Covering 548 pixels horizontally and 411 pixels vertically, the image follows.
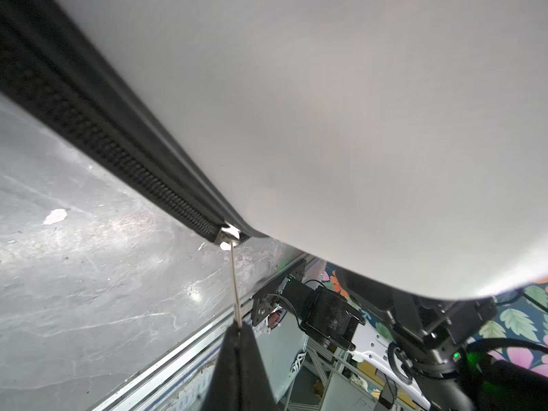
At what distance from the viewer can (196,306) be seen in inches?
11.40

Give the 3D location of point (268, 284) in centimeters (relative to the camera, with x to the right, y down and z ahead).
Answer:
(-1.5, 14.5, 44.8)

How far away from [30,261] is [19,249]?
0.011 m

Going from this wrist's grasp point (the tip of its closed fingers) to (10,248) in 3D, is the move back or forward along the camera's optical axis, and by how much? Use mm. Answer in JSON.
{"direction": "forward", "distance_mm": 27}

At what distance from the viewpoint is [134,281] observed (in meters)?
0.201

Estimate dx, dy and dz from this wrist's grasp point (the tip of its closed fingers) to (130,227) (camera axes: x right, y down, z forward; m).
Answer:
(-0.110, -0.034, 0.090)

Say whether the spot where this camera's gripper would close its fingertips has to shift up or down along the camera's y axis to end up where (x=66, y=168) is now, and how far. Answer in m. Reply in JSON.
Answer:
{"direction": "up", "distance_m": 0.075}

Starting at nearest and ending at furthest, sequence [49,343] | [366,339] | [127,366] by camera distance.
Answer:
[49,343] → [127,366] → [366,339]

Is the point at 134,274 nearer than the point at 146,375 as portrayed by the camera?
Yes

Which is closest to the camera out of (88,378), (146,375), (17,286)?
(17,286)

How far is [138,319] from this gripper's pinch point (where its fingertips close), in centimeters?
18.7

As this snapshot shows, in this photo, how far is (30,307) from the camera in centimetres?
13.6

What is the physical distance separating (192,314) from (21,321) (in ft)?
0.585

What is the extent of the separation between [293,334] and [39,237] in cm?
70.4

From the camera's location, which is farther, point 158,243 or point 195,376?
point 158,243

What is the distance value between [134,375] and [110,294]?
0.116 meters

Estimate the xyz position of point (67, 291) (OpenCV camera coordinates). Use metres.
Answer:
(-0.159, 0.062, 0.154)

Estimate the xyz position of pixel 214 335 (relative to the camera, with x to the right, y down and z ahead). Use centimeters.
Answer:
(-9.4, 18.8, 34.2)

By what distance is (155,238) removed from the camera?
208mm

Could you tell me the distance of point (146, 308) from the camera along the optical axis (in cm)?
22.2

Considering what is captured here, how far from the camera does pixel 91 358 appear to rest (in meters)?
0.185

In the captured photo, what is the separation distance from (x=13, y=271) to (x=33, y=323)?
1.70 inches

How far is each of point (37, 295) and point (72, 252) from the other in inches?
1.34

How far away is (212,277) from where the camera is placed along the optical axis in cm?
30.0

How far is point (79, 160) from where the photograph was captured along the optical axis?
0.456ft

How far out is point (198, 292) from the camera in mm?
285

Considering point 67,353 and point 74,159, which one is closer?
point 74,159
